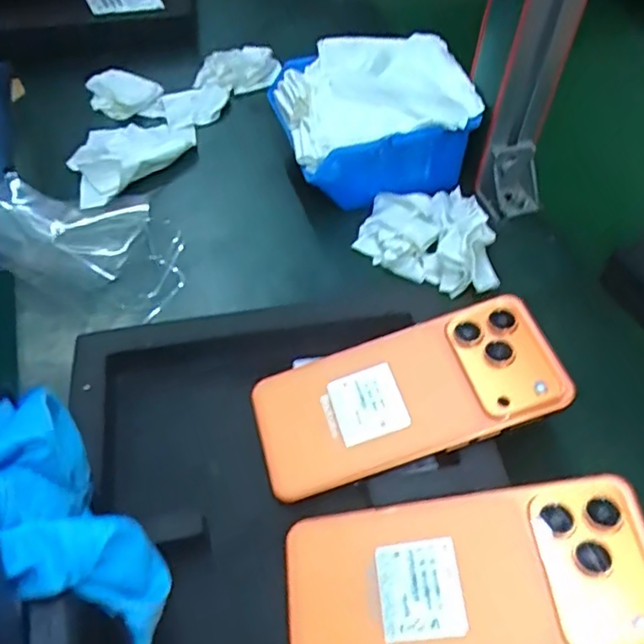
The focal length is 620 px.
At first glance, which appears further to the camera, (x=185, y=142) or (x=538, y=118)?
(x=185, y=142)

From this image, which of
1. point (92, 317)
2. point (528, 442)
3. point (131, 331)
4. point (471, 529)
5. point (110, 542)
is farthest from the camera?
point (92, 317)

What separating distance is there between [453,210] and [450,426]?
195 mm

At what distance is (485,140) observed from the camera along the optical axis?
0.448 m

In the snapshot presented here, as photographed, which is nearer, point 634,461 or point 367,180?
point 634,461

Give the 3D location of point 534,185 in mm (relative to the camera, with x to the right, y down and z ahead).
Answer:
(162, -104, 469)

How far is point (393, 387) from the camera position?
0.339 meters

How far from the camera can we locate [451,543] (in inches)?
11.35

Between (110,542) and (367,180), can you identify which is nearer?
(110,542)

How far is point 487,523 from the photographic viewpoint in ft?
0.950

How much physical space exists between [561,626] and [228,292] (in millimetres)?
312

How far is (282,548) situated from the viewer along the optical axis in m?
0.307

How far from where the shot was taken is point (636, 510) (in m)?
0.275

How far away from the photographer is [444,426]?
0.318 meters

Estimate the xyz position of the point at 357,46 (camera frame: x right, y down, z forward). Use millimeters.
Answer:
(27, -210, 469)

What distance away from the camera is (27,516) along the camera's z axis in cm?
22.3

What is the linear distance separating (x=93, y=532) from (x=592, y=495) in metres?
0.215

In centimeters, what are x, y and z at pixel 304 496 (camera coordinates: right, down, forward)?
(-0.9, 9.1, 31.9)

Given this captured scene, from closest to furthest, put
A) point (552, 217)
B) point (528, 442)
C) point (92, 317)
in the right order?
point (528, 442) → point (92, 317) → point (552, 217)

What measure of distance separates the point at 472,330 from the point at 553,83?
0.202 metres

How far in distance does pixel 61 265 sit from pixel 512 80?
1.101ft

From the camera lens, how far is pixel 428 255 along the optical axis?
1.417 feet
